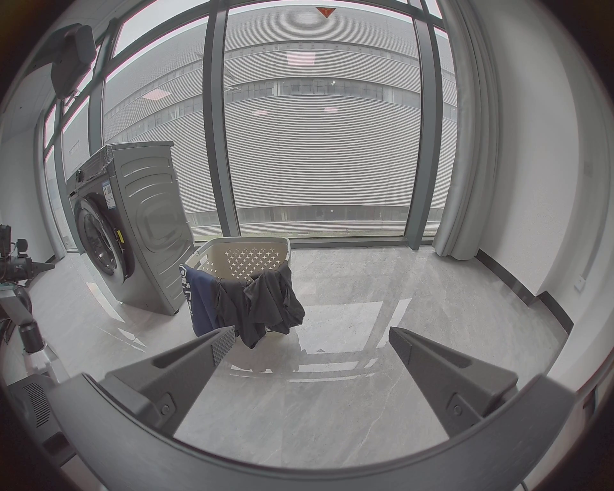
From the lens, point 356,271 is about 1.035 meters away.
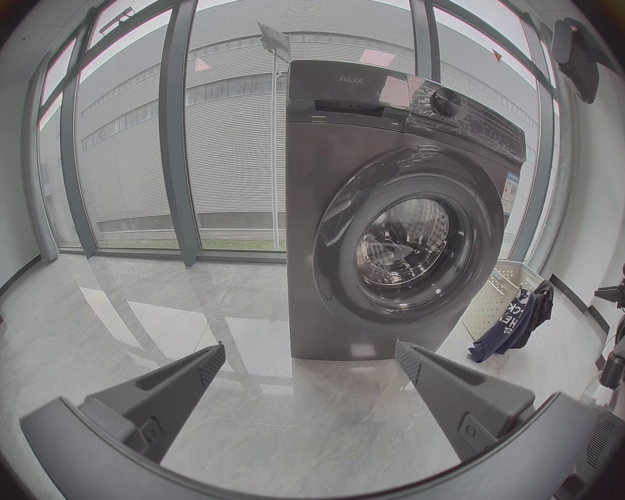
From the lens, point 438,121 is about 0.254 meters away.
